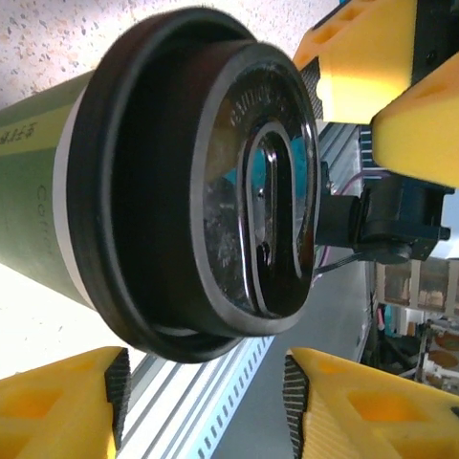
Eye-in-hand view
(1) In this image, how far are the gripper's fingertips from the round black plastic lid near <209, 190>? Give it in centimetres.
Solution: 4.6 cm
